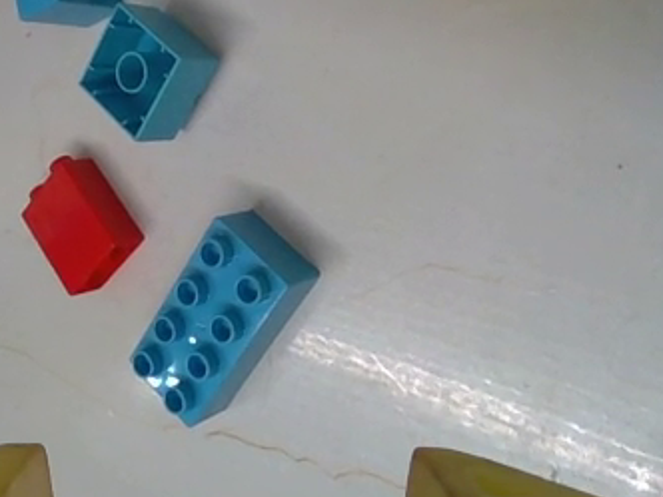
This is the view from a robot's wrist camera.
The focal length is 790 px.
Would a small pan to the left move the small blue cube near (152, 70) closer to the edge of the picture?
No
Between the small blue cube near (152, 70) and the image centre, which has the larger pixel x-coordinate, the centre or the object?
The centre
